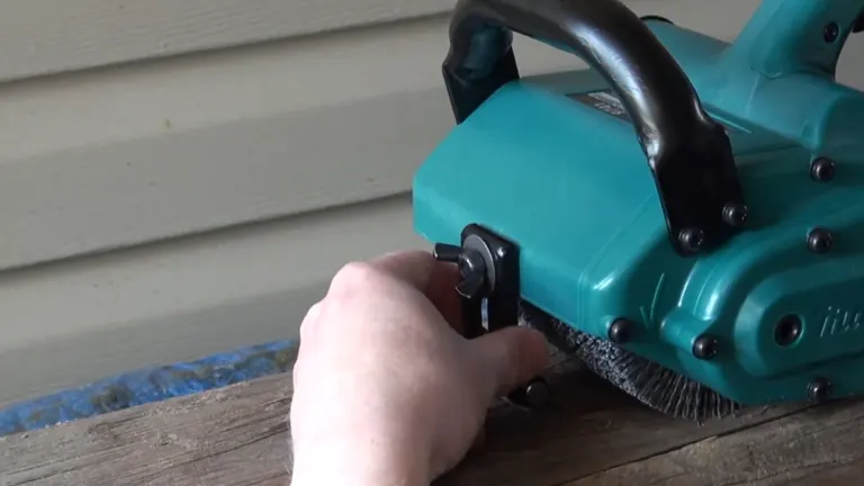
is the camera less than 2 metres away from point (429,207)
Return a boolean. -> true
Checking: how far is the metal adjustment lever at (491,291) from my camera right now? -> That's 0.81 metres.
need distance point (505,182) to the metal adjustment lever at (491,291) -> Roughly 0.05 metres.
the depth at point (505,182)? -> 0.82 metres, roughly.
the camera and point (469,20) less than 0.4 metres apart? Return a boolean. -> false
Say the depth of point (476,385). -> 0.77 metres from the camera.
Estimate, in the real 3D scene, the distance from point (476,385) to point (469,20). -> Roughly 0.18 metres in a straight line.
